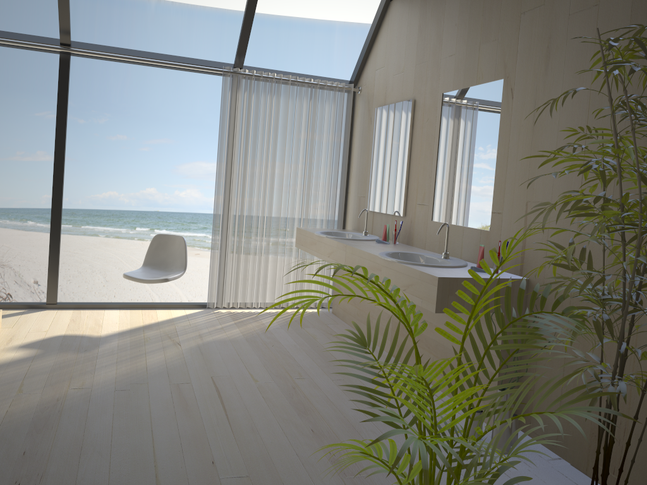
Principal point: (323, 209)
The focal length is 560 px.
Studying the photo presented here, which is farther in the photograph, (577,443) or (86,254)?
(86,254)

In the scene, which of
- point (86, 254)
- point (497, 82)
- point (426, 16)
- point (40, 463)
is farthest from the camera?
point (86, 254)

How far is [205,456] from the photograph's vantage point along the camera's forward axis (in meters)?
2.35

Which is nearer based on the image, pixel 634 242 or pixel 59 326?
pixel 634 242

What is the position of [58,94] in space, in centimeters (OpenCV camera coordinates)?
(-210, -91, 444)

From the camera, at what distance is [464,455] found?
4.58 feet

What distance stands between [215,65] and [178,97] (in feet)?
33.7

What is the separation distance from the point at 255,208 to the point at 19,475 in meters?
3.05

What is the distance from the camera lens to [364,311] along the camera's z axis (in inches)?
175

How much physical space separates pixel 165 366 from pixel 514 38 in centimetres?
278

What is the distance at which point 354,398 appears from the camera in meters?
3.12

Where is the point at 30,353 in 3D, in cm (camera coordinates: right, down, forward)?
(-180, 89, 344)

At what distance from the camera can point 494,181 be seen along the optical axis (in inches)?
125

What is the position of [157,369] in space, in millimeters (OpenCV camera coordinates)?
(-990, 957, 3326)

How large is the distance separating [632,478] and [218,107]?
1370cm

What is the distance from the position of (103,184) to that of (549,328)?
46.6 ft

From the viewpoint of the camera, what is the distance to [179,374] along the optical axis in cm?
327

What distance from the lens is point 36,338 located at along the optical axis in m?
3.73

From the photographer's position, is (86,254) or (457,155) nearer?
(457,155)

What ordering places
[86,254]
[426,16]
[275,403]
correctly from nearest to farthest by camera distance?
1. [275,403]
2. [426,16]
3. [86,254]

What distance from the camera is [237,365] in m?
3.51

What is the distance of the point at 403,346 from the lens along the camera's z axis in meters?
1.57

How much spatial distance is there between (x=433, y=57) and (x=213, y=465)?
9.61ft
